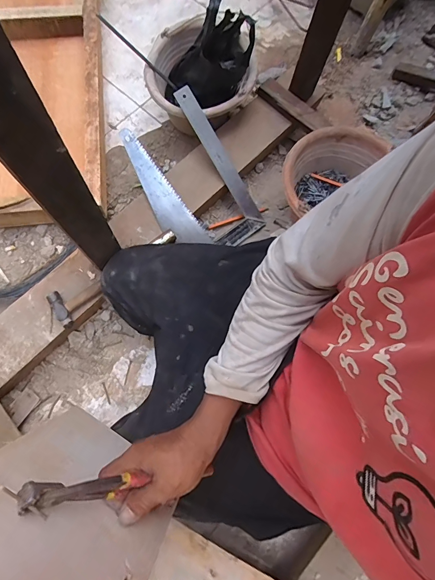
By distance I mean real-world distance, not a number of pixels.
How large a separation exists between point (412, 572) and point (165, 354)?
15.06 inches

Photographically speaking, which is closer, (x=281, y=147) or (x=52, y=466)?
(x=52, y=466)

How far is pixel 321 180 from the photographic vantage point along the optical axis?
0.81 metres

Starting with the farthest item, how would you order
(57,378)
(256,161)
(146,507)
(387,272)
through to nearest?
(256,161) → (57,378) → (146,507) → (387,272)

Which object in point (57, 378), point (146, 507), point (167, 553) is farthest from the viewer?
point (57, 378)

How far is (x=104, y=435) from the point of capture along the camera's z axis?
0.53 m

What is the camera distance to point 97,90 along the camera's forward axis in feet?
2.73

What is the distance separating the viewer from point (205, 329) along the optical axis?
1.805 feet

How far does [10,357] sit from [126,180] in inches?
19.03

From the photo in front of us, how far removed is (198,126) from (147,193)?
18.5 cm

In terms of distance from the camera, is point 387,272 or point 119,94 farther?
point 119,94

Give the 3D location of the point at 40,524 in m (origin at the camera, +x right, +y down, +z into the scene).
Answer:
(-0.163, 0.214, 0.328)

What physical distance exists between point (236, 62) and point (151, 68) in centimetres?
18.8

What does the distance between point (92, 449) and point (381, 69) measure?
3.910ft

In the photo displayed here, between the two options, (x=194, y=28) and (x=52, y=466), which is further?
(x=194, y=28)

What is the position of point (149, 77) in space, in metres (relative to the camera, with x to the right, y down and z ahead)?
(-0.154, -0.477, 0.751)

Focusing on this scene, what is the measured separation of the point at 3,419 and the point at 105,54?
37.87 inches

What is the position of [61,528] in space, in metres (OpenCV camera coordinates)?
(-0.149, 0.223, 0.339)

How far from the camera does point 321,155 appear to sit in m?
0.79

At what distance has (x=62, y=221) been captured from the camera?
46.5 cm

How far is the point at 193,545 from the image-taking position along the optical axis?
0.56 m

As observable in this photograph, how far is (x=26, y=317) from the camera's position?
0.69 m

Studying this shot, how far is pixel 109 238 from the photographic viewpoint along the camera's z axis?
2.012 feet
